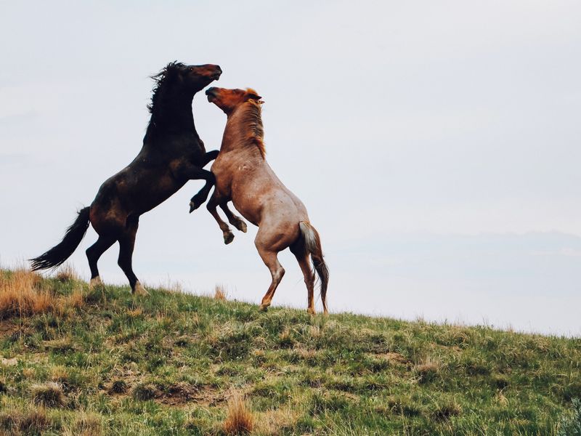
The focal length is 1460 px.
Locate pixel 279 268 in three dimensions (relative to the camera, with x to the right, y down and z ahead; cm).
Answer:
(-16, 78, 2269)

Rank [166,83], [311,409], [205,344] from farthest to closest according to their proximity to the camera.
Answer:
[166,83] → [205,344] → [311,409]

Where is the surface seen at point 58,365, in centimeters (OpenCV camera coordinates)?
(-326, 207, 2052)

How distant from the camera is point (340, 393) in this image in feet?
60.8

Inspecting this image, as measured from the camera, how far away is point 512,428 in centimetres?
1628

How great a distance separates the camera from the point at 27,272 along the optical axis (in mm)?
27953

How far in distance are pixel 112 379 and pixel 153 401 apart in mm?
1285

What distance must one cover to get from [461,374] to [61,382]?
5588 millimetres

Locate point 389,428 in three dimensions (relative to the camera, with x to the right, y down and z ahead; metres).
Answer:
(1.11, 2.36, 16.41)

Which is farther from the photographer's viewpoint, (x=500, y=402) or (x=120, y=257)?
(x=120, y=257)

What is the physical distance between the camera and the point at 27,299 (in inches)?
971

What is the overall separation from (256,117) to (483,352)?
6096 millimetres

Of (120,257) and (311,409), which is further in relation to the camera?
(120,257)

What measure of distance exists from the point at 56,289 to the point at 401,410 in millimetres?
10691

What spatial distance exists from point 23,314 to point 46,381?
17.5 ft

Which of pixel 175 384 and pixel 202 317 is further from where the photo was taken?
pixel 202 317

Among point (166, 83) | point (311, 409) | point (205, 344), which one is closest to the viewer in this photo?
point (311, 409)

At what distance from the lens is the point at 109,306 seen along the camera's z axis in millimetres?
24797

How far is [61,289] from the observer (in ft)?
87.1

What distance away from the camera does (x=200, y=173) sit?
979 inches

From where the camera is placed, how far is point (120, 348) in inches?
848

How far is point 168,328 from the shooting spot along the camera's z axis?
2295cm

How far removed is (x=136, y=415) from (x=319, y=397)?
7.32 ft
